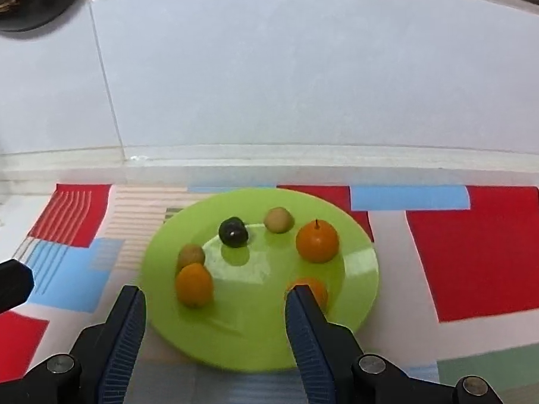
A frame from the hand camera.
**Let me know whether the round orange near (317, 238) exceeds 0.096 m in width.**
no

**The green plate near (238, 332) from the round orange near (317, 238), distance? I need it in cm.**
11.0 cm

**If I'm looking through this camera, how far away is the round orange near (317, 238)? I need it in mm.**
320 mm

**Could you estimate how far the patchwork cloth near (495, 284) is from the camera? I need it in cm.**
27.8 cm

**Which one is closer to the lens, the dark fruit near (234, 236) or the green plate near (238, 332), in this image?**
the green plate

